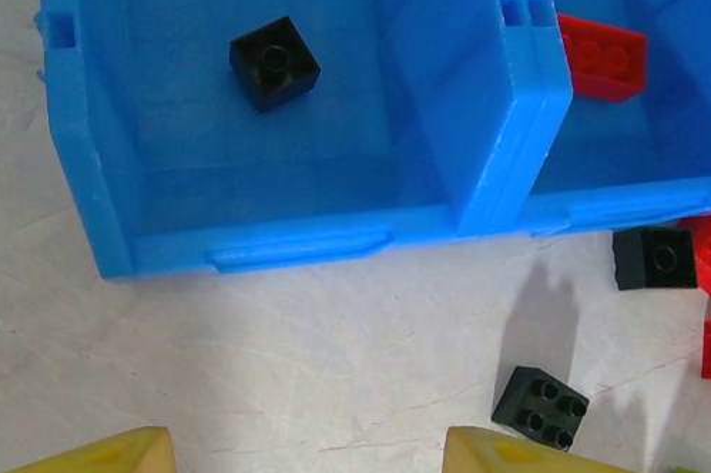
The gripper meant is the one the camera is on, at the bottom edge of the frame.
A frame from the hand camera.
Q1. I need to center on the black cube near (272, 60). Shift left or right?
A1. left

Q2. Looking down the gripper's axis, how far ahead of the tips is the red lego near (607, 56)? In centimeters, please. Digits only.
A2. 24.0

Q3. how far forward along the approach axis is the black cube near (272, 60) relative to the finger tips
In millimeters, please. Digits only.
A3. 205

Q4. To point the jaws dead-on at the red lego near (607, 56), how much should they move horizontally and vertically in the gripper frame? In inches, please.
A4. 6.3 to the right, 1.4 up

